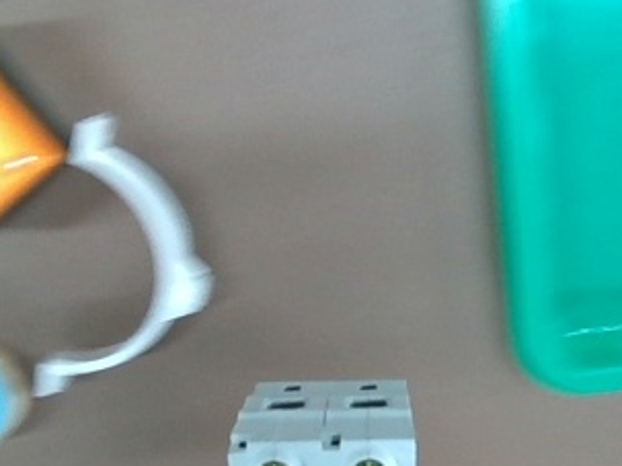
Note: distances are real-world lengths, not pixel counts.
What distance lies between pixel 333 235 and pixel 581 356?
0.486 feet

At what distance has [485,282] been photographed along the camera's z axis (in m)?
0.425

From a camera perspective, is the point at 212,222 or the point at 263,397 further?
the point at 212,222

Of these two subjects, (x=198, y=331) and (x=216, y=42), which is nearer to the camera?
(x=216, y=42)

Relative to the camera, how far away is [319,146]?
417 millimetres

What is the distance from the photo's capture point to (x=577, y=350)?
415 mm

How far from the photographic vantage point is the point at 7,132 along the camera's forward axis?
0.368 meters

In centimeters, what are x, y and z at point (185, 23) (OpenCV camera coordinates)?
(-6.0, -10.1, 41.0)

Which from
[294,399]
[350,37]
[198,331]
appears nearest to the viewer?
[294,399]

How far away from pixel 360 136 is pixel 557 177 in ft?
0.341

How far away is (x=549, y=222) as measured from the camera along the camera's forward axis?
1.357ft

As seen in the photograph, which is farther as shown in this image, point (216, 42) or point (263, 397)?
point (216, 42)

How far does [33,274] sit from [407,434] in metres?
0.337

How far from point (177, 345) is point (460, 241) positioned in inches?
6.56

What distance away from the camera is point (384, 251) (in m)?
0.426

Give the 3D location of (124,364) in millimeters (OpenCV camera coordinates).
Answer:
(-105, 75, 451)

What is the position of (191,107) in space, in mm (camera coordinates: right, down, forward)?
(-59, -62, 418)

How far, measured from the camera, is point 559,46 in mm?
396

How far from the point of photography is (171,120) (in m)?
0.420

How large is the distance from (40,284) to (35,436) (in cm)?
9.3

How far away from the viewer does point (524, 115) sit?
386 millimetres

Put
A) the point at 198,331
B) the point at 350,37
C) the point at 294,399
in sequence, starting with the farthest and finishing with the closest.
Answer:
1. the point at 198,331
2. the point at 350,37
3. the point at 294,399

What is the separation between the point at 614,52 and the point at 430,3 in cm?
9.4
